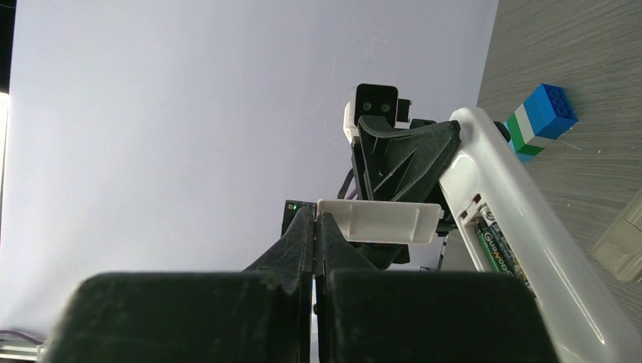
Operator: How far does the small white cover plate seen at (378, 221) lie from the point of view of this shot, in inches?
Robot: approximately 5.6 in
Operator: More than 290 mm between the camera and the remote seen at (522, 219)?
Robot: no
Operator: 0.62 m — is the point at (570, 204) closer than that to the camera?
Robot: yes
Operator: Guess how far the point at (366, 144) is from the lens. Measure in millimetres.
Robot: approximately 260 mm
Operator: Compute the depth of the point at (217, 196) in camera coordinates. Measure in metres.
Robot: approximately 0.713 m
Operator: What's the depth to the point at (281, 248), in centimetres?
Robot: approximately 9.9 cm
